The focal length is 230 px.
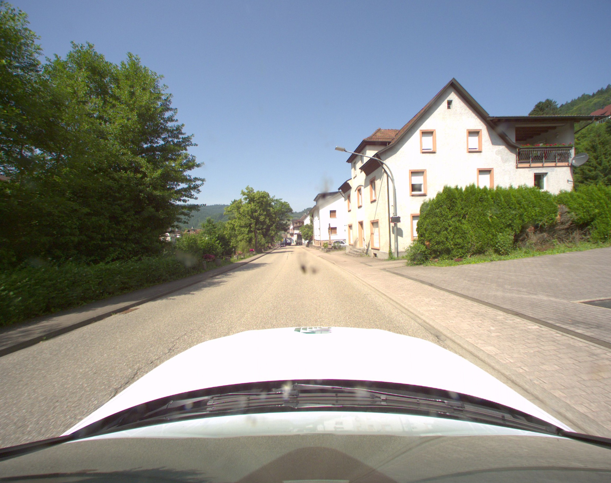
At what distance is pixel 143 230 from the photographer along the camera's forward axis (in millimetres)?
11279

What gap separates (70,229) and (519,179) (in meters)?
25.3

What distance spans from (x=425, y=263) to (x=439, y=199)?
3.09 m

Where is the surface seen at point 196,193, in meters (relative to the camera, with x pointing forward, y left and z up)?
(13.16, 6.53, 2.68)

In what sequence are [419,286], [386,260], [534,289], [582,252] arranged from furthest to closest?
[386,260], [582,252], [419,286], [534,289]

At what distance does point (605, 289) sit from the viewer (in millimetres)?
4988

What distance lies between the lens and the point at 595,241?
11579 millimetres

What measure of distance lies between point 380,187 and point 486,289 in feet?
38.1

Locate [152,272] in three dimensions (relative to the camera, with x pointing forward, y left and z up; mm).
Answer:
(9079, 6249, -1258)

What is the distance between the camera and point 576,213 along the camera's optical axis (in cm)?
1131

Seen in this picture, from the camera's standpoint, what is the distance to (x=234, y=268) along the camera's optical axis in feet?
52.5

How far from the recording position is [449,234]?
10.9 m

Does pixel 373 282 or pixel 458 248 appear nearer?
pixel 373 282

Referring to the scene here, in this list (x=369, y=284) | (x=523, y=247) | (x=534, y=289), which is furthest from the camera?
(x=523, y=247)

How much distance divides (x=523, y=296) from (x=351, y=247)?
19.4 meters

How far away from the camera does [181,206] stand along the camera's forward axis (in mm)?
12129

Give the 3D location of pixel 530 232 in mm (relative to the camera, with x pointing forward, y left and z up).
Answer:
(11279, -10909, 380)

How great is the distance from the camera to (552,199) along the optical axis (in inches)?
438

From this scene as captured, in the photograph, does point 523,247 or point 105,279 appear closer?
point 105,279

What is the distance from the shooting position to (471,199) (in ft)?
36.3

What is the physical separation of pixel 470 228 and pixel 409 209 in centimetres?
495

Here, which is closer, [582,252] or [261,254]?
[582,252]

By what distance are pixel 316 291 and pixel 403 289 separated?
8.45ft
